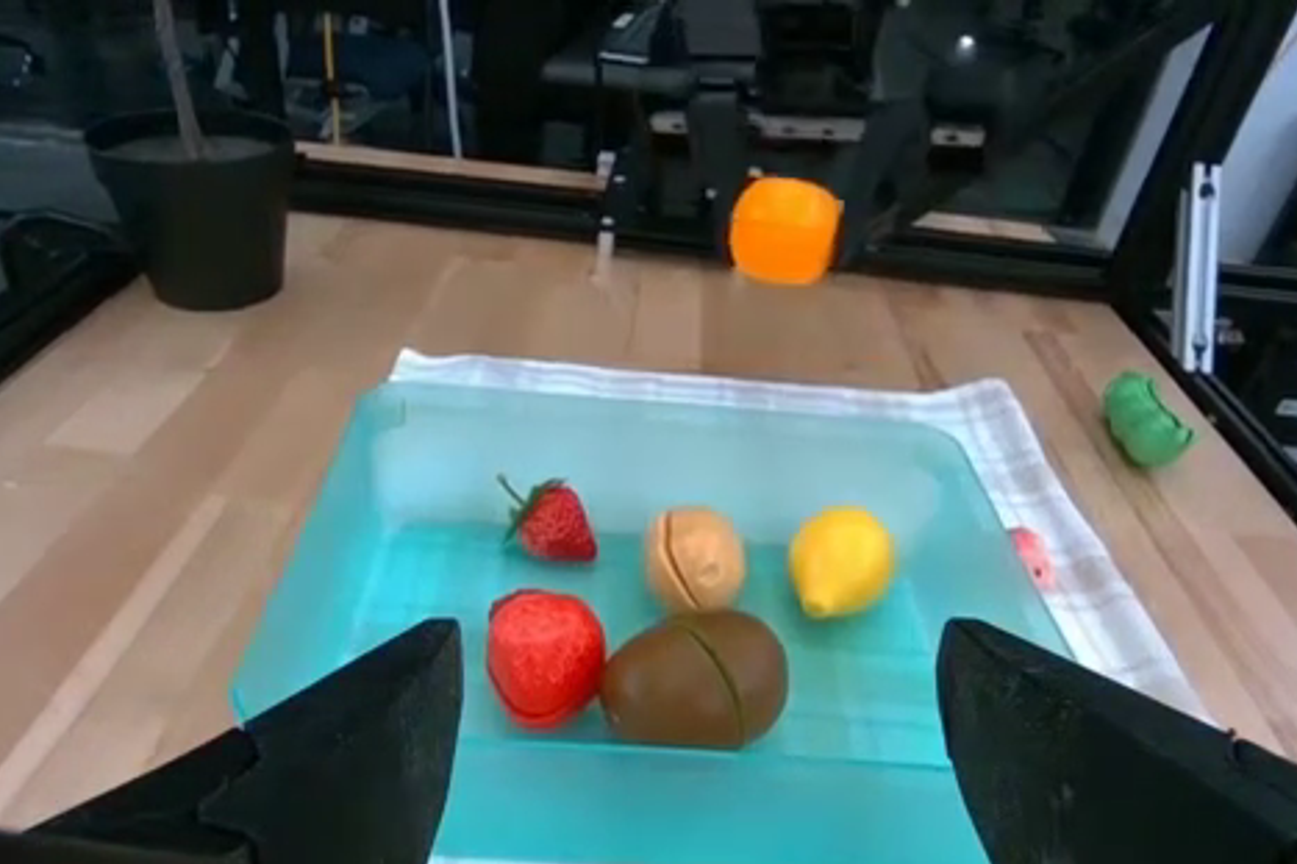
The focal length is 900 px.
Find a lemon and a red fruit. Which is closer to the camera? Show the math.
Lemon: pixel (842, 545), depth ≈ 36.6 cm
Red fruit: pixel (548, 637), depth ≈ 30.6 cm
Compare the depths: 30.6 < 36.6
Answer: red fruit
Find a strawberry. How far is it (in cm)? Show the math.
Position in the image: (554, 529)
Opposite edges: (547, 482), (547, 559)
Size in the image = 559 − 482 = 77 px
Physical size ≈ 3.4 cm
Distance from the camera = focal length × physical size ÷ size in the image = 900 × 3.4 ÷ 77 = 39.7 cm
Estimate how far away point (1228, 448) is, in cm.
55.9
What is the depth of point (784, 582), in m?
0.403
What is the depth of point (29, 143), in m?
3.068
